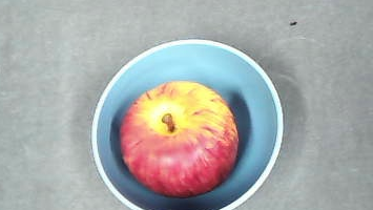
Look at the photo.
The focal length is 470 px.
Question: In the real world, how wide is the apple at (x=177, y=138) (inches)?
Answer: 2.9in

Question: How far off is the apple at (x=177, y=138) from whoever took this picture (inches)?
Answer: 11.1in

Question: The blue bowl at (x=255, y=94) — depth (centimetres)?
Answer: 30.9cm

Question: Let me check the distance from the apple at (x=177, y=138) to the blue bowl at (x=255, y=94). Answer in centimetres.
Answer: 6.5cm

